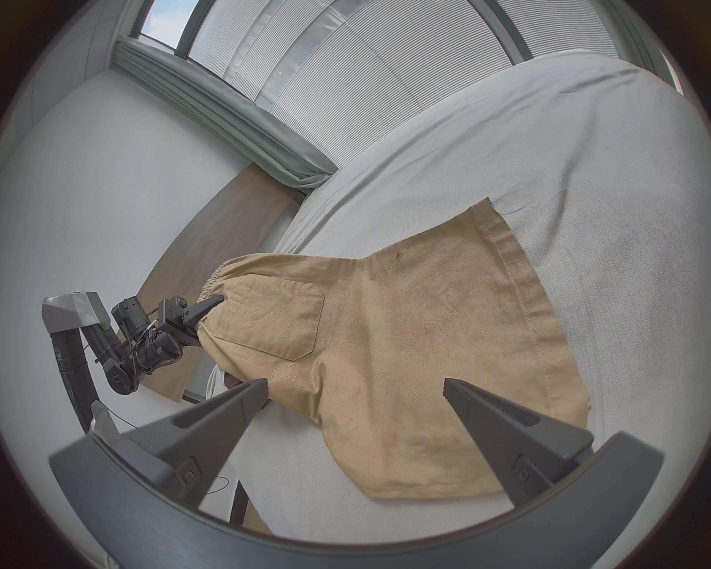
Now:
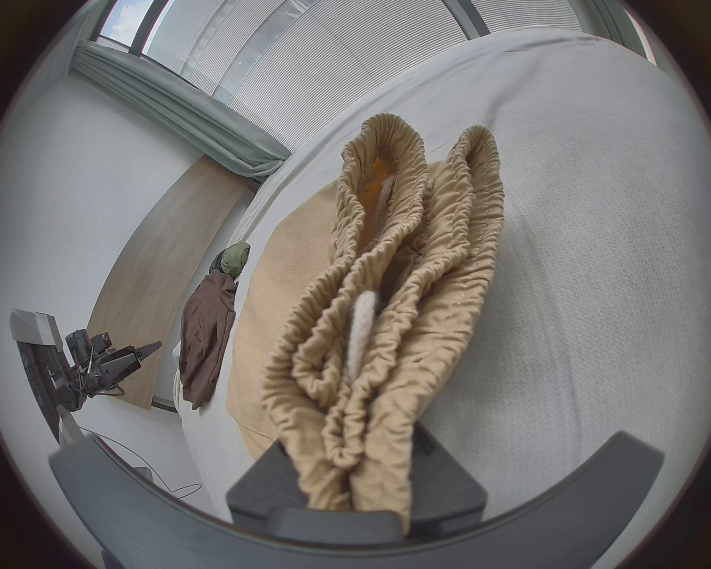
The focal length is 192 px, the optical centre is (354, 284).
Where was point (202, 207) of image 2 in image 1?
[249, 214]
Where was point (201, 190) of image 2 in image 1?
[249, 197]
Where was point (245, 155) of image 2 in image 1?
[293, 167]
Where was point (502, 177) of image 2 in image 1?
[573, 255]
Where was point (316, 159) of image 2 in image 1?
[377, 183]
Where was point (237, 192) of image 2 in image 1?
[283, 201]
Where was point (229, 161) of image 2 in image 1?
[277, 171]
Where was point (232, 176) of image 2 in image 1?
[278, 186]
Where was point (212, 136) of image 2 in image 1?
[261, 146]
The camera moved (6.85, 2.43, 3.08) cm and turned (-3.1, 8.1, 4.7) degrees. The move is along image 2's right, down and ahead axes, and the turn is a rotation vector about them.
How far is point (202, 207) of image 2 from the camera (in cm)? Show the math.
Match in image 1: (249, 214)
Lens distortion: too large to triangulate
Depth ≈ 88.0 cm
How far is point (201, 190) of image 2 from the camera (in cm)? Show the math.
Match in image 1: (249, 197)
Lens distortion: too large to triangulate
Depth ≈ 88.8 cm
